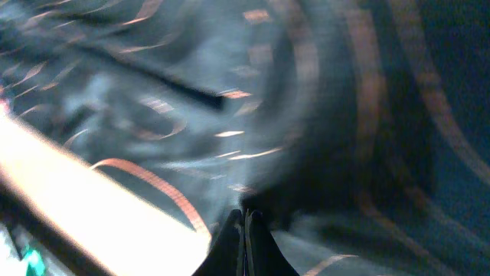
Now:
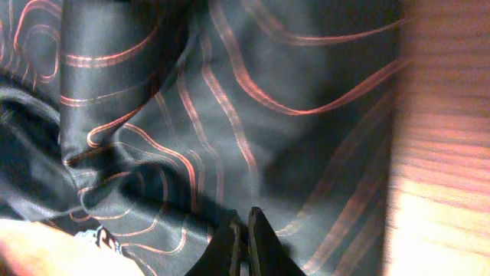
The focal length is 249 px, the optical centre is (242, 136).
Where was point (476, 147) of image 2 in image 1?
out of view
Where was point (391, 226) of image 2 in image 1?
out of view
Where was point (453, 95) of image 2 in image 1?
out of view
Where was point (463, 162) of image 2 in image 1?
out of view
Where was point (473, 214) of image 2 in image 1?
out of view
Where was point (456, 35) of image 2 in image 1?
out of view
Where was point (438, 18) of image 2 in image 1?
out of view
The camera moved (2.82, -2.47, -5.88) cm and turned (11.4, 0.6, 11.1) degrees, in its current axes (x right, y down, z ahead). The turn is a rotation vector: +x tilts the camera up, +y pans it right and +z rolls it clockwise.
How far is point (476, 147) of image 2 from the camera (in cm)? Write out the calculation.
Same point in image 1: out of view, so can't triangulate
Estimated depth ≈ 9.0 cm
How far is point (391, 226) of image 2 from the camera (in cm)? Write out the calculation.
Same point in image 1: out of view, so can't triangulate
Estimated depth ≈ 11.0 cm
